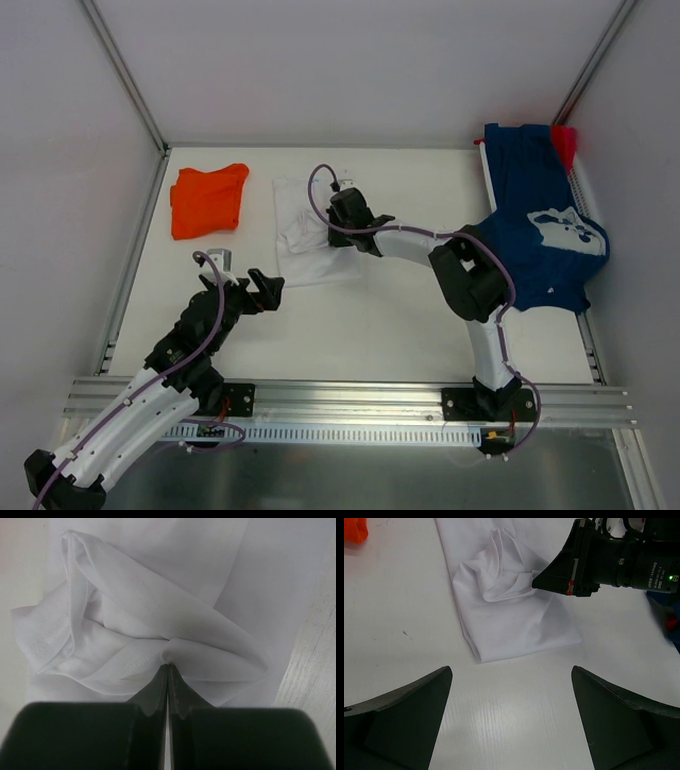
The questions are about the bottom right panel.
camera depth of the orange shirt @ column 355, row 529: 24.1 centimetres
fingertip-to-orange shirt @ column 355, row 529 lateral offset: Left: 18.5 centimetres
